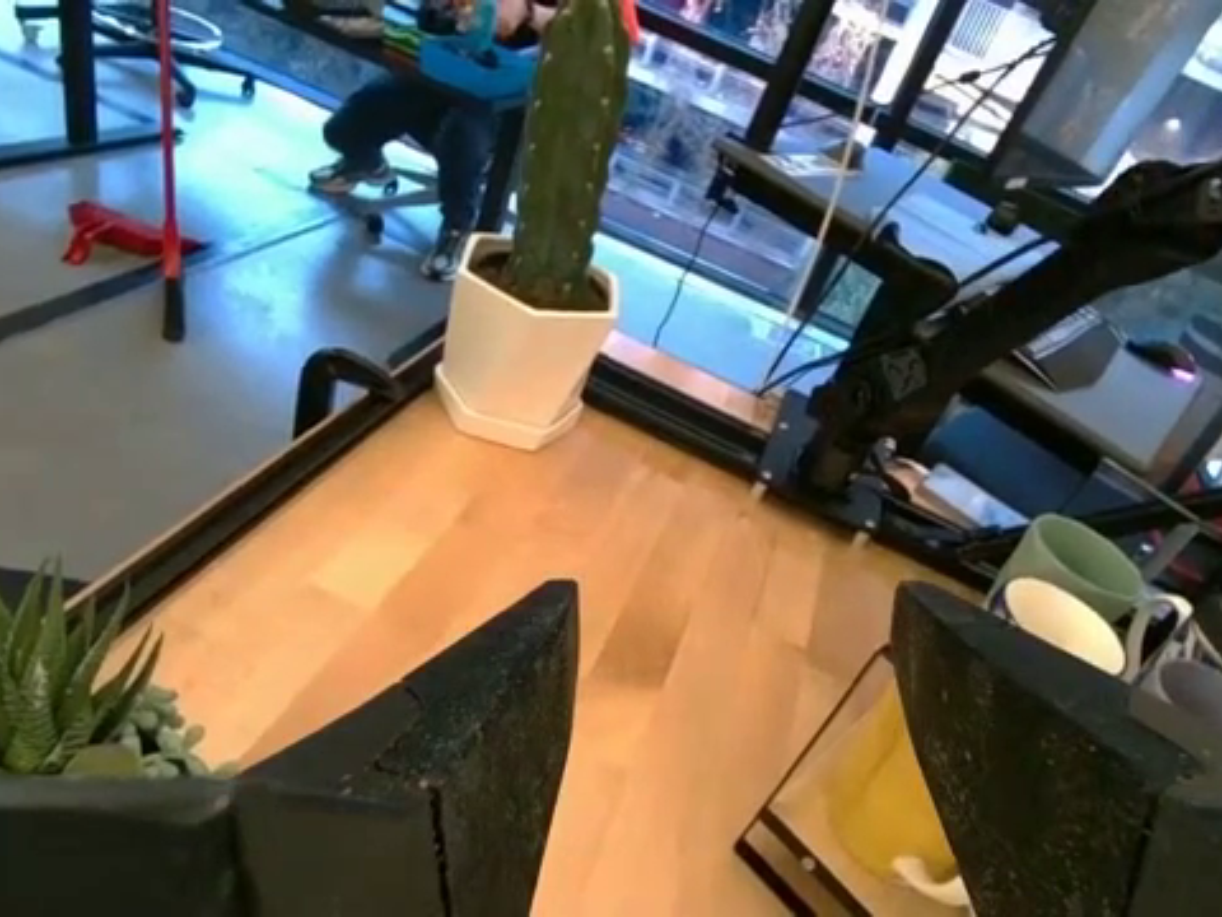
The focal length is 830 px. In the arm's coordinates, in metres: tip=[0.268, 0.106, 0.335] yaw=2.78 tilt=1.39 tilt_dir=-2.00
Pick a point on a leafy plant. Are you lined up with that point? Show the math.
Leafy plant: pixel (24, 722)
Spot straight below the gripper: below the image
Error right in the image ≈ -0.175 m
Error up in the image ≈ 0.128 m
Image right, in the arm's axes = (cos(yaw), sin(yaw)) = (cos(2.78), sin(2.78)) = (-0.935, 0.354)
Image up, in the arm's axes = (-sin(yaw), cos(yaw)) = (-0.354, -0.935)
Move = error right × image right + error up × image up = -0.175 × (-0.935, 0.354) + 0.128 × (-0.354, -0.935) = (0.118, -0.182) m
New position = tip + move = (0.268, 0.106) + (0.118, -0.182) = (0.386, -0.076) m
Distance to move = √(0.118² + (-0.182)²) = 0.217 m
Lined up (within 0.02 m)? 0.217 ≥ 0.02, so no
